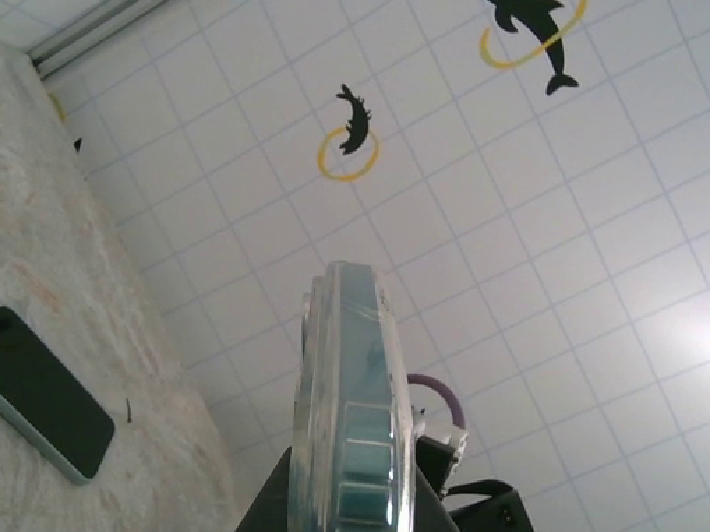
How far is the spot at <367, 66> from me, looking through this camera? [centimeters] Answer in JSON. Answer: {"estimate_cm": 68.7}
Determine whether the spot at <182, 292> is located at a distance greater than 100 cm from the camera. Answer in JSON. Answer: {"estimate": false}
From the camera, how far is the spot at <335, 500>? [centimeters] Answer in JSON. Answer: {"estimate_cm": 6.5}
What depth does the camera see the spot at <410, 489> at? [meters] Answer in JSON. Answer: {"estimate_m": 0.068}
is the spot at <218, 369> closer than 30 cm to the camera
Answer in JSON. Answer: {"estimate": false}
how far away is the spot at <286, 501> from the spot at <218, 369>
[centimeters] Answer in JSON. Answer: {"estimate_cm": 70.2}
